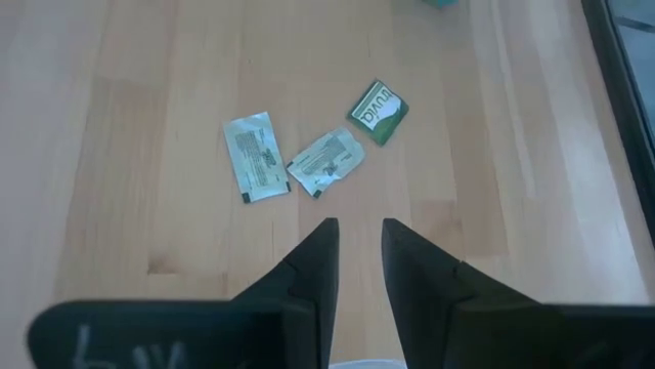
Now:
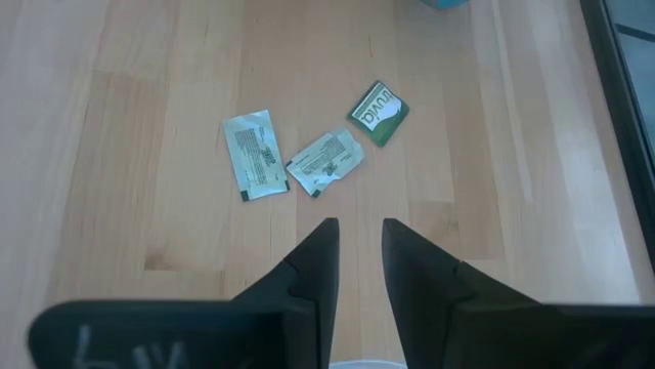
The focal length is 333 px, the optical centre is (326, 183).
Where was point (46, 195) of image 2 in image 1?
[49, 201]
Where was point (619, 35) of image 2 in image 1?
[620, 27]
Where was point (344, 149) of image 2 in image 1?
[344, 148]
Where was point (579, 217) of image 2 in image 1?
[583, 212]
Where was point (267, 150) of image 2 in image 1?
[268, 151]
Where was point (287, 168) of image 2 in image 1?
[287, 169]
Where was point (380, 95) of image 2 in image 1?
[379, 94]
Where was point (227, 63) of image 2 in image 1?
[226, 65]
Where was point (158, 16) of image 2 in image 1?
[156, 21]
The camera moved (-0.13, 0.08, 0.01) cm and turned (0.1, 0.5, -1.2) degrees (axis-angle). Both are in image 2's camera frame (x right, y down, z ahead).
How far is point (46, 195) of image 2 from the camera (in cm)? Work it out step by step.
Match in image 1: (49, 201)
Lens distortion: small
Without the rotation = (49, 201) rotated by (-0.1, -0.5, 1.2) degrees = (44, 196)
Parallax in x = 44 - 46 = -2 px, too small to triangulate
Depth by eye: about 19.2 cm
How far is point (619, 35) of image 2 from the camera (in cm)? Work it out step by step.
Match in image 1: (620, 27)
Lens distortion: small
Without the rotation = (620, 27) rotated by (-0.1, -0.5, 1.2) degrees = (618, 35)
Parallax in x = 618 - 619 = -1 px, too small to triangulate
Depth by eye: about 40.2 cm
